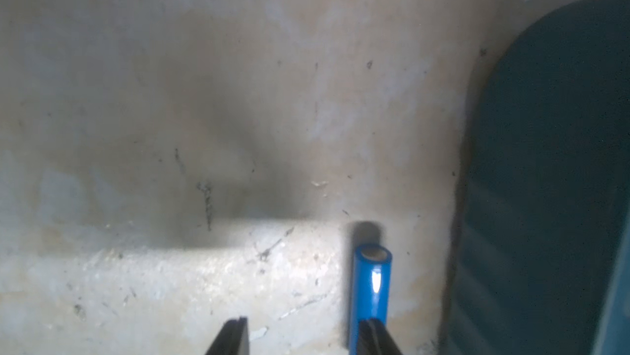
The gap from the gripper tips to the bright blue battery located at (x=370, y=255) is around 36 mm.
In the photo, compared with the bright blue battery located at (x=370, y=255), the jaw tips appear lower.
